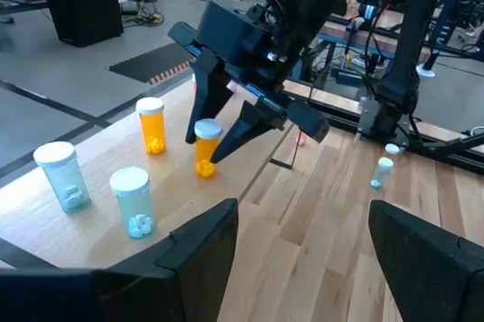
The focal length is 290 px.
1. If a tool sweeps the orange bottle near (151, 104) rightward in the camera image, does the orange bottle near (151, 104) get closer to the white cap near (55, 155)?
no
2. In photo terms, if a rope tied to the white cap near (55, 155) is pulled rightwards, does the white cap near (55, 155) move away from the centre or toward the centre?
toward the centre
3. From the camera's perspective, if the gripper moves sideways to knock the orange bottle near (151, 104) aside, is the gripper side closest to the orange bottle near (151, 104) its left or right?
left
